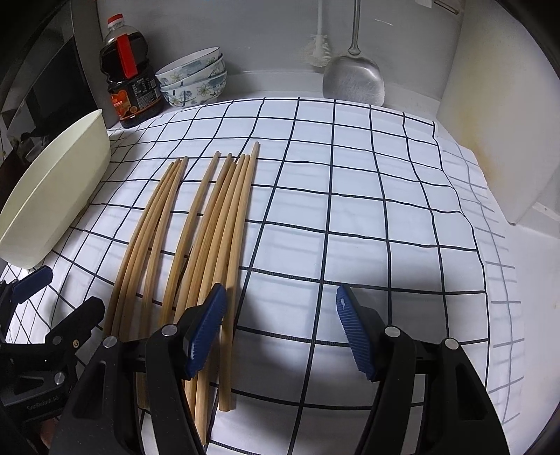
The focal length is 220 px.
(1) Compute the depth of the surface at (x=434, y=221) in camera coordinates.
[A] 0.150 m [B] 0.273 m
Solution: [A] 0.150 m
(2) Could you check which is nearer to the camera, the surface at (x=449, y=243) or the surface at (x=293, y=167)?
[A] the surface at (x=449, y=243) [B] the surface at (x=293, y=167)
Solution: [A] the surface at (x=449, y=243)
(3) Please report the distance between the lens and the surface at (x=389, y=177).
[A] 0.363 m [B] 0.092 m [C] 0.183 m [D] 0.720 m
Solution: [C] 0.183 m
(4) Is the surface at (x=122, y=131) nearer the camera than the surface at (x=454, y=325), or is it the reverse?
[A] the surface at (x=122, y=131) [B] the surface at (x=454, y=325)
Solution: [B] the surface at (x=454, y=325)
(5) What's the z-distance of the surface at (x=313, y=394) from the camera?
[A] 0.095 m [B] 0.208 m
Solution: [A] 0.095 m
